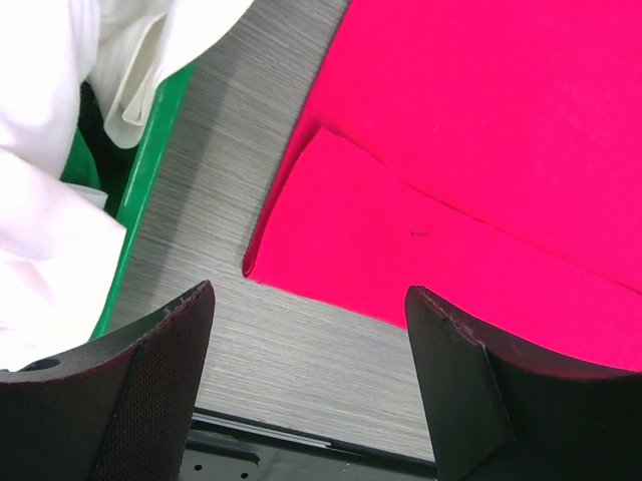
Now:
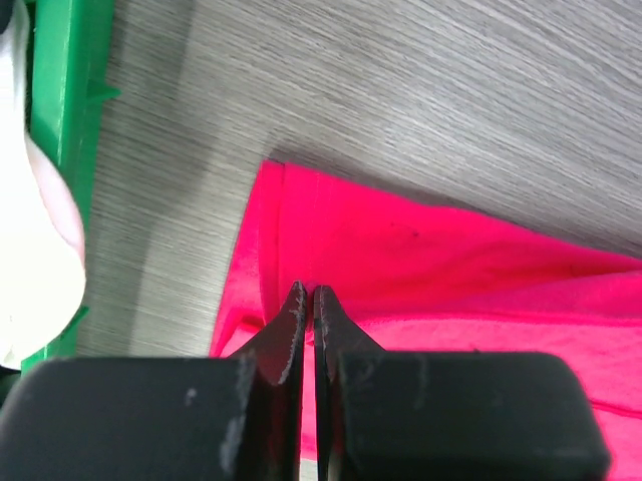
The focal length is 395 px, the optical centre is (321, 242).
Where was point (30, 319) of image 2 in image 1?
[198, 18]
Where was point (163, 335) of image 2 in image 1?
[232, 161]
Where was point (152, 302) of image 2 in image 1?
[230, 121]
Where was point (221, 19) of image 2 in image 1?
out of view
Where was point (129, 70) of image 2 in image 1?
out of view
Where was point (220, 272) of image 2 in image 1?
[297, 93]
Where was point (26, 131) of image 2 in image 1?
out of view
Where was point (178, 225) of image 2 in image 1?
[269, 40]
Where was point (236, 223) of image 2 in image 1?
[319, 45]
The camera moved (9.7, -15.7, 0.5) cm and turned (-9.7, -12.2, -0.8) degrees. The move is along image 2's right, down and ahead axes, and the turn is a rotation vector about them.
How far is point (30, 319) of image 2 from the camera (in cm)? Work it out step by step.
Match in image 1: (198, 18)
Lens distortion: small
Corrected for the turn = (198, 18) rotated by (9.7, 12.2, 0.8) degrees = (281, -69)
Shift in y = -69 - 319 = -388 px
Pixels from centre = -69 - 242 = -311 px
Depth = (focal length × move down - pixels from centre × move ahead) / shift = (395 × (-15.7) - (-311) × 0.5) / (-388) = (-6201.5 - (-155.5)) / (-388) = -6046 / (-388) = 15.6 cm
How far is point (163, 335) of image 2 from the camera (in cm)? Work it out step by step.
Match in image 1: (232, 161)
Lens distortion: small
Corrected for the turn = (232, 161) rotated by (9.7, 12.2, 0.8) degrees = (317, 90)
Shift in y = 90 - 335 = -245 px
Pixels from centre = 90 - 242 = -152 px
Depth = (focal length × move down - pixels from centre × move ahead) / shift = (395 × (-15.7) - (-152) × 0.5) / (-245) = (-6201.5 - (-76)) / (-245) = -6125.5 / (-245) = 25.0 cm
